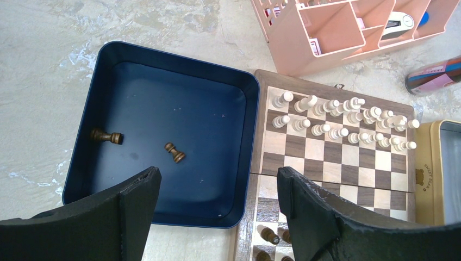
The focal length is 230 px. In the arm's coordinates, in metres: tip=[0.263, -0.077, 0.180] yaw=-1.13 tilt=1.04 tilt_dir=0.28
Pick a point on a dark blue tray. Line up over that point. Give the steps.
Dark blue tray: at (165, 98)
Going straight down, the gripper lands at: (195, 174)
Gap right in the picture ≈ -0.043 m
Gap up in the picture ≈ 0.099 m
Picture right, in the arm's axes = (cos(yaw), sin(yaw)) = (cos(-1.13), sin(-1.13)) = (0.427, -0.904)
Picture up, in the arm's axes = (-sin(yaw), cos(yaw)) = (0.904, 0.427)
Move = gap right × picture right + gap up × picture up = -0.043 × (0.427, -0.904) + 0.099 × (0.904, 0.427) = (0.071, 0.081) m
Target = tip + move = (0.263, -0.077) + (0.071, 0.081) = (0.334, 0.004) m
Distance to move = √(0.071² + 0.081²) = 0.108 m
Lined up before moving (within 0.02 m)? 0.108 ≥ 0.02, so no
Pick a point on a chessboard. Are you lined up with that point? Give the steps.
Chessboard: at (363, 171)
Going straight down, the gripper lands at: (195, 174)
Gap right in the picture ≈ 0.245 m
Gap up in the picture ≈ 0.005 m
Picture right, in the arm's axes = (cos(yaw), sin(yaw)) = (cos(-1.13), sin(-1.13)) = (0.427, -0.904)
Picture up, in the arm's axes = (-sin(yaw), cos(yaw)) = (0.904, 0.427)
Move = gap right × picture right + gap up × picture up = 0.245 × (0.427, -0.904) + 0.005 × (0.904, 0.427) = (0.109, -0.219) m
Target = tip + move = (0.263, -0.077) + (0.109, -0.219) = (0.372, -0.296) m
Distance to move = √(0.109² + (-0.219)²) = 0.245 m
Lined up (within 0.02 m)? 0.245 ≥ 0.02, so no
